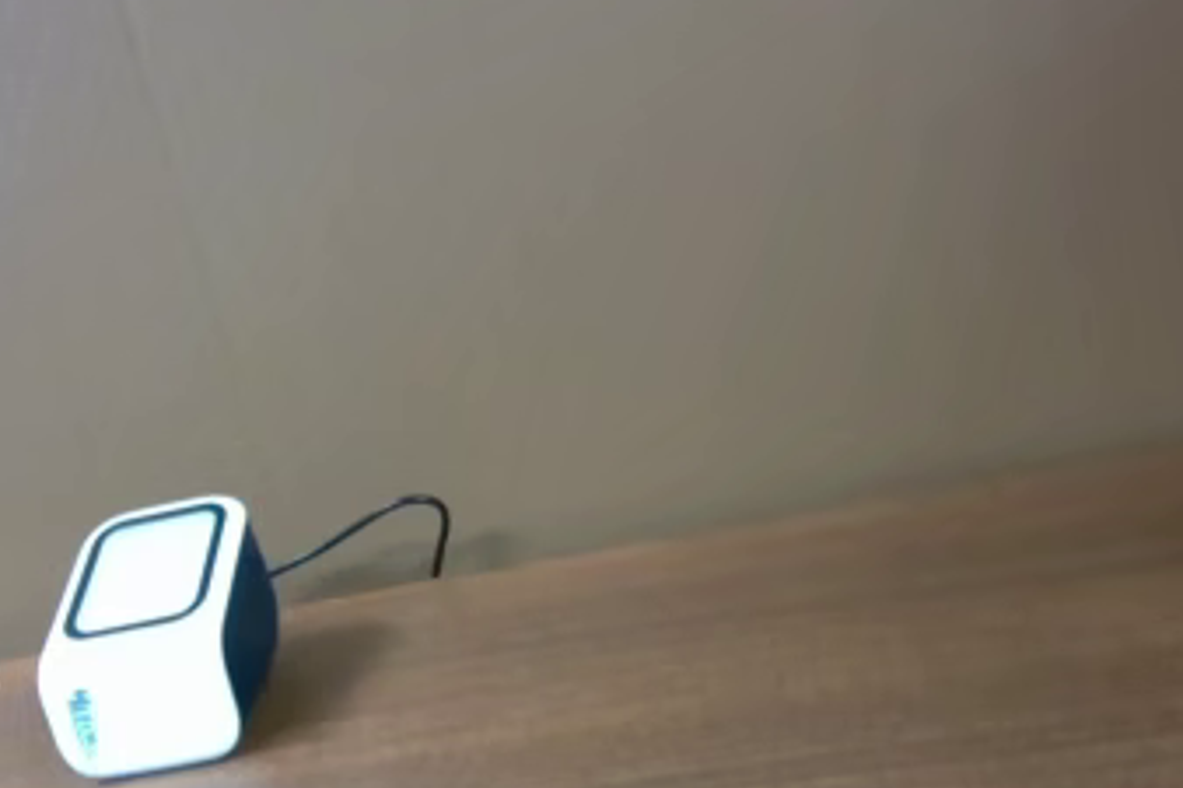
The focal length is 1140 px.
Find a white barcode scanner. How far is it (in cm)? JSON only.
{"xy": [162, 635], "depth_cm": 50.6}
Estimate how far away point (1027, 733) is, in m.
0.412
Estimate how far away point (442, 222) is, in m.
0.585
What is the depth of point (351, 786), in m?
0.478
